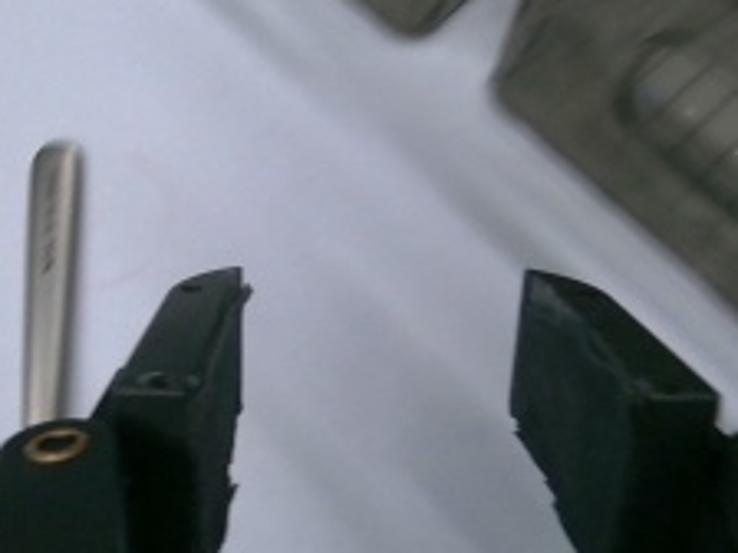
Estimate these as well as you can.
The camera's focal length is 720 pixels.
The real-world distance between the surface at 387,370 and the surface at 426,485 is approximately 3 centimeters.
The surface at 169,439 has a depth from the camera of 7 centimeters.
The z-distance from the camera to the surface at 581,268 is 19 centimeters.
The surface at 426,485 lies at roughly 17 centimeters from the camera.
